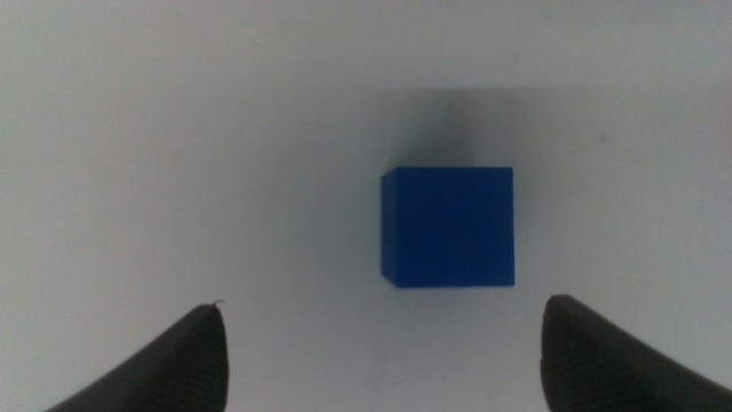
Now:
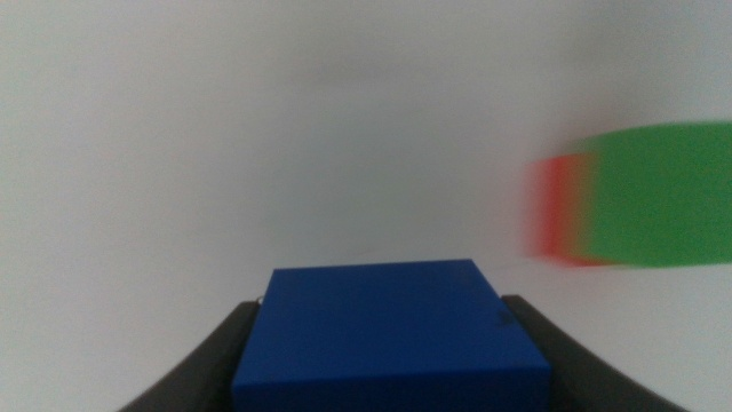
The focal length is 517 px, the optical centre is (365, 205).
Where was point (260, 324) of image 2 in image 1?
on the gripper
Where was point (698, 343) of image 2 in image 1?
out of view
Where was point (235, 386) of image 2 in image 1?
on the gripper
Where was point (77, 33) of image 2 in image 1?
out of view
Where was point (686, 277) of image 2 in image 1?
out of view
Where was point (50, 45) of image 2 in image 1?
out of view
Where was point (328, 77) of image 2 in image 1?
out of view
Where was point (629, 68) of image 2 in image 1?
out of view
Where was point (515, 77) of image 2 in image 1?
out of view
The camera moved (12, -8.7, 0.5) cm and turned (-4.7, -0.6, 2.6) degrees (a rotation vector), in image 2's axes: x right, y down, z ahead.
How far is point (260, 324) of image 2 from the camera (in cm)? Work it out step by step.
Match in image 1: it moves with the camera, so can't triangulate
Estimated depth ≈ 10.7 cm
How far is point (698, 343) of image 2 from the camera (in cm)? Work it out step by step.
Match in image 1: out of view, so can't triangulate
Estimated depth ≈ 28.7 cm
